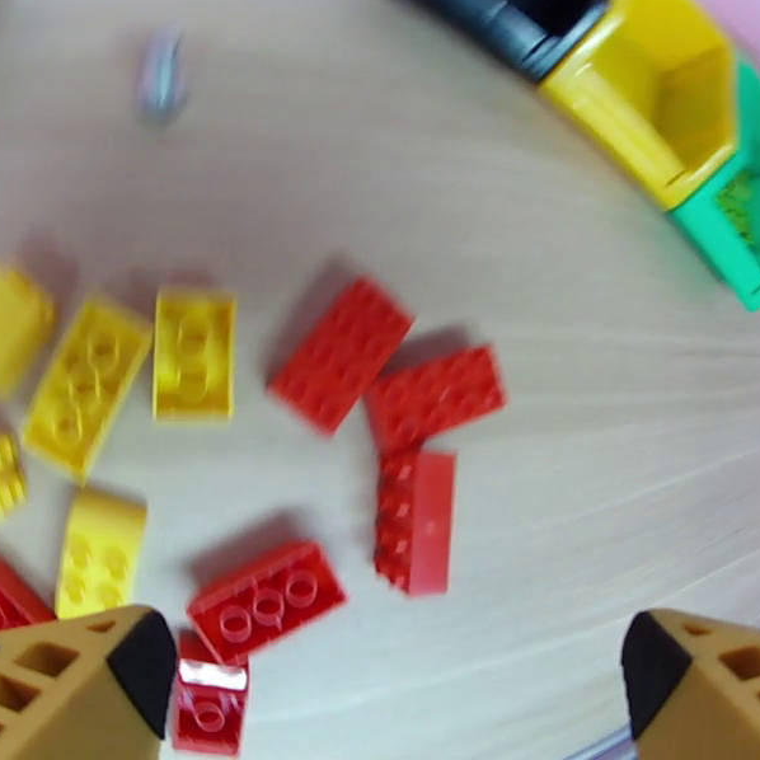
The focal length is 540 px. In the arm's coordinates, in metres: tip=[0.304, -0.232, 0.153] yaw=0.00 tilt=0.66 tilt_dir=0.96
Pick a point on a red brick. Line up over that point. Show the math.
Red brick: at (267, 600)
Where the gripper would land: (259, 510)
Error right in the image: about -0.002 m
Error up in the image: about -0.035 m
Image right, in the arm's axes = (cos(yaw), sin(yaw)) = (cos(0.00), sin(0.00)) = (1.000, 0.000)
Image up, in the arm's axes = (-sin(yaw), cos(yaw)) = (0.000, 1.000)
Move = error right * image right + error up * image up = -0.002 * (1.000, 0.000) + (-0.035) * (0.000, 1.000) = (-0.002, -0.035) m
New position = tip + move = (0.304, -0.232) + (-0.002, -0.035) = (0.302, -0.267) m
Length of the move = sqrt((-0.002)^2 + (-0.035)^2) = 0.035 m
Lined up already (within 0.02 m)? 0.035 >= 0.02, so no
